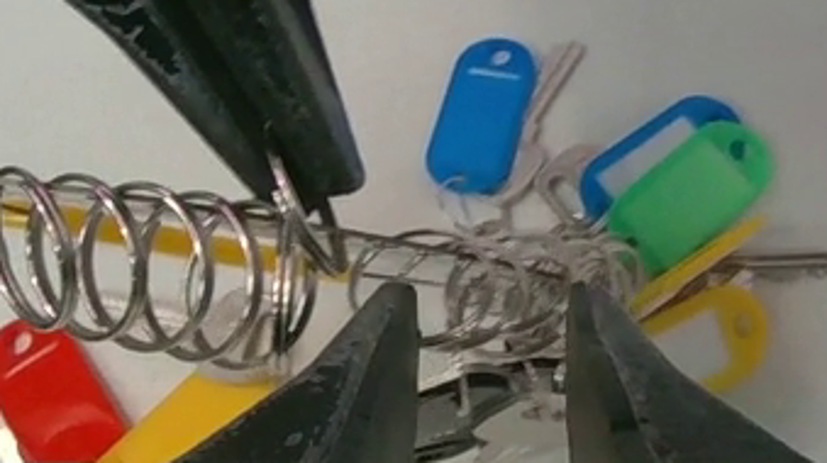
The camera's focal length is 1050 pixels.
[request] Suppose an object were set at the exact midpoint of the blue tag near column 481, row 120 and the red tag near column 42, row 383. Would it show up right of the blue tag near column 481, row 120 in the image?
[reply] No
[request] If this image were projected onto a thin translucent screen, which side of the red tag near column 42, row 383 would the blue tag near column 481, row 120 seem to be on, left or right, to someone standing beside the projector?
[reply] Right
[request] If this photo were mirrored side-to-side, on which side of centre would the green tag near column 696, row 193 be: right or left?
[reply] Left
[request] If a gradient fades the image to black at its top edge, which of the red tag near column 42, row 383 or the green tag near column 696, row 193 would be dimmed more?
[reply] The green tag
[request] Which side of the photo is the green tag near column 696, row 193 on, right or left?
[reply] Right
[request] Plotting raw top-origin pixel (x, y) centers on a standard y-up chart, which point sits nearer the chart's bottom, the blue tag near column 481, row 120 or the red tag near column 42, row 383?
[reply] The blue tag
